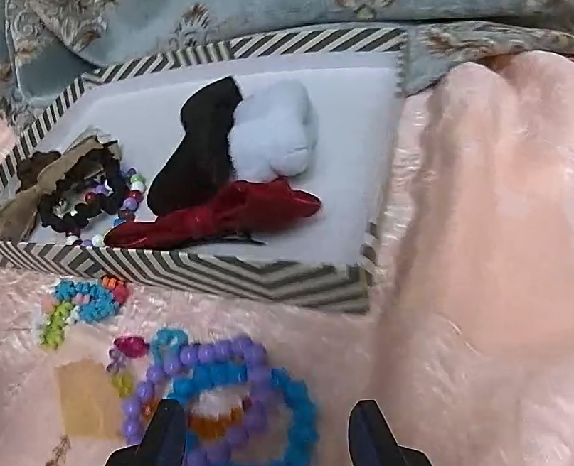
Q: How far does the camera sit from the spot at (x=89, y=227)?
[A] 29 cm
[B] 7 cm
[C] 58 cm
[D] 14 cm
A: A
Q: How far does the camera sit from the spot at (x=144, y=285)?
[A] 24 cm
[B] 11 cm
A: A
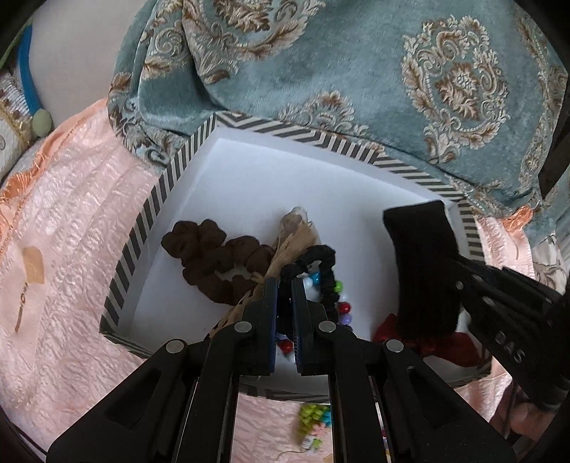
Q: How far does the camera sit from the spot at (x=189, y=164)?
[A] 18 cm
[B] 4 cm
[C] 11 cm
[D] 6 cm
A: A
Q: How far does the camera sit from the spot at (x=150, y=207)?
[A] 14 cm
[B] 26 cm
A: A
